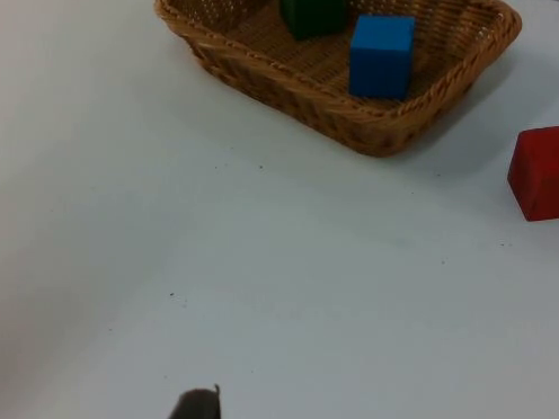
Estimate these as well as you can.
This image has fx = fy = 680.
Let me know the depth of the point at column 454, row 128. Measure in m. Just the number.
0.602
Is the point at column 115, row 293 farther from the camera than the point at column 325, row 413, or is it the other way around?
point at column 115, row 293
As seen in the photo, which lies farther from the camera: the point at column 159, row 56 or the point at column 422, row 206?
point at column 159, row 56
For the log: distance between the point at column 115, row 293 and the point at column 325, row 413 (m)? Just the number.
0.179
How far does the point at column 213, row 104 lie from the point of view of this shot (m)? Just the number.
0.647
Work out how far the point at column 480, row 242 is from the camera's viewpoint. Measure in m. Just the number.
0.512
